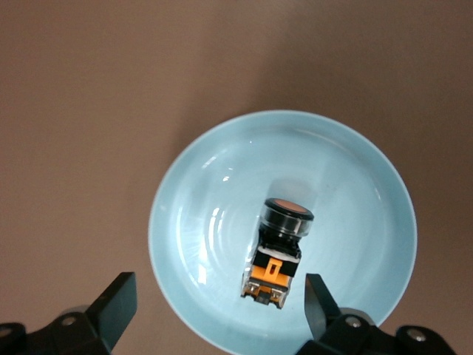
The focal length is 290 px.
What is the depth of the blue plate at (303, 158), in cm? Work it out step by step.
Real size ≈ 18.3 cm
Edge pixels: (154, 273), (405, 188)
Size in pixels = √((405 - 154)² + (273 - 188)²) = 265 px
Distance from the camera = focal length × real size / size in pixels = 290 × 18.3 / 265 = 20.0 cm
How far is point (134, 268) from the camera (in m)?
0.231
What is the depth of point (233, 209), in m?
0.209
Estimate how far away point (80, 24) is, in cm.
20.3
